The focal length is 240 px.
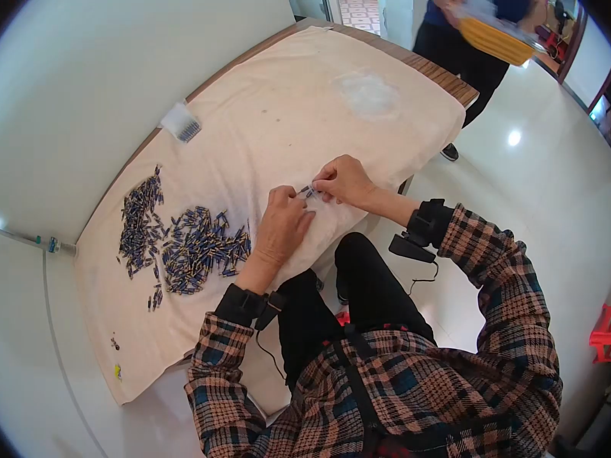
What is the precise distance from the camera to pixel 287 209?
355 millimetres

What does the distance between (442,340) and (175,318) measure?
117.8cm

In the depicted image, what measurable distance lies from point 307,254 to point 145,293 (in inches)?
16.48

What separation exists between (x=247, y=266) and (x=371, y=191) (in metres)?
0.222

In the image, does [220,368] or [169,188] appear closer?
[220,368]

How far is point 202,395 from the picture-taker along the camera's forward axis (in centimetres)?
23.6

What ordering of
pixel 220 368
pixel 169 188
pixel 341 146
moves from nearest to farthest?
1. pixel 220 368
2. pixel 341 146
3. pixel 169 188

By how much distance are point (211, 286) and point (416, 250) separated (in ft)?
1.225

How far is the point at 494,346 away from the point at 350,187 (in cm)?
28.5

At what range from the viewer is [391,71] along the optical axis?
45.8 cm

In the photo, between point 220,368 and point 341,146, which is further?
point 341,146

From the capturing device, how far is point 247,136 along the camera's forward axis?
0.503m

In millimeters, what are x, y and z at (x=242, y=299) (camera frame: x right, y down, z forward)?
(-94, 105, 329)

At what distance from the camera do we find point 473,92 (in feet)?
1.336

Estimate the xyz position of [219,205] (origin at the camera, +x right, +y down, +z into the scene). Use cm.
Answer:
(-18.1, -5.0, 46.9)

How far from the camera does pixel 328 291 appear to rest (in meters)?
1.100

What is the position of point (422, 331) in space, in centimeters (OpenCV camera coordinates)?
(30.6, 26.4, 51.5)

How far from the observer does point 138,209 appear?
1.752 feet

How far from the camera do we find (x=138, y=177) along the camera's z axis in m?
0.594

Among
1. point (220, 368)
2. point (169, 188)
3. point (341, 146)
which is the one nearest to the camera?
point (220, 368)

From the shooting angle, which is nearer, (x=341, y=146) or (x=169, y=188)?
(x=341, y=146)

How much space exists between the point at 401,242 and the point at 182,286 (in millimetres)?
431

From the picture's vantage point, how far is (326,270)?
44.54 inches
